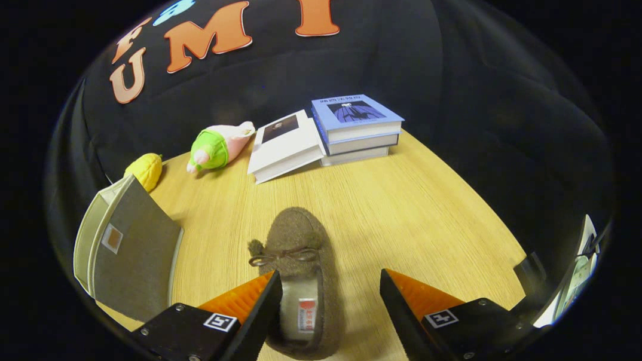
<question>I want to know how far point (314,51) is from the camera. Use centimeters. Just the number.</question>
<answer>56.5</answer>
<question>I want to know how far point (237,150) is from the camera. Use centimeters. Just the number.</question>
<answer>51.6</answer>
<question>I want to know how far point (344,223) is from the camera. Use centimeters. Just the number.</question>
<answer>29.9</answer>
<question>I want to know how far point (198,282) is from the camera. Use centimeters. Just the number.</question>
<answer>22.2</answer>
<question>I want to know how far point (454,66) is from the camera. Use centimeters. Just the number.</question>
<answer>54.3</answer>
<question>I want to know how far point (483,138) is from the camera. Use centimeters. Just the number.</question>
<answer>60.0</answer>
